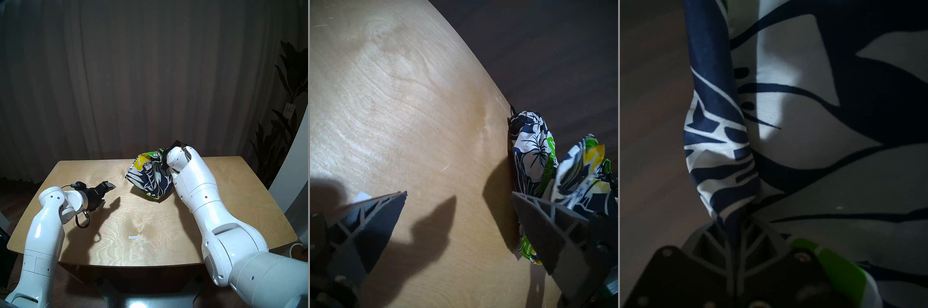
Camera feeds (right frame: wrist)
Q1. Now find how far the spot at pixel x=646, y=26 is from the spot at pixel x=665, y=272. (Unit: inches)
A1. My estimate is 33.4 inches.

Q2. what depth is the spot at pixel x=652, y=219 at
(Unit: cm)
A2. That's 63.9 centimetres.

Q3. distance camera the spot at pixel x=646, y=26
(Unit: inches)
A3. 22.9 inches or so.

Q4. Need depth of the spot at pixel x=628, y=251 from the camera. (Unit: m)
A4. Roughly 0.580 metres from the viewpoint.

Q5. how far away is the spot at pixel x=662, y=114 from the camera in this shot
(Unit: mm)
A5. Roughly 648 millimetres from the viewpoint.

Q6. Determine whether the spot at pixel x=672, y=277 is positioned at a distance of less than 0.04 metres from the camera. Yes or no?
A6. No

